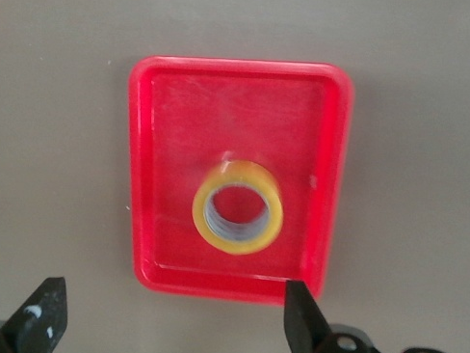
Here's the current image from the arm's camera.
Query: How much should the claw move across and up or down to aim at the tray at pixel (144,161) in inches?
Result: 2.5 inches left; 0.4 inches up
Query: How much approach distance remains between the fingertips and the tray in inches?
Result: around 13.2 inches
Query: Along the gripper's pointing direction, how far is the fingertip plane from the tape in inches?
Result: around 13.7 inches
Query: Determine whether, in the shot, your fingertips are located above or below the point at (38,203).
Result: below
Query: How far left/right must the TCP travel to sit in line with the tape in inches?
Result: 2.5 inches right
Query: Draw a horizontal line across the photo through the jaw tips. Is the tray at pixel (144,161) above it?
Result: yes
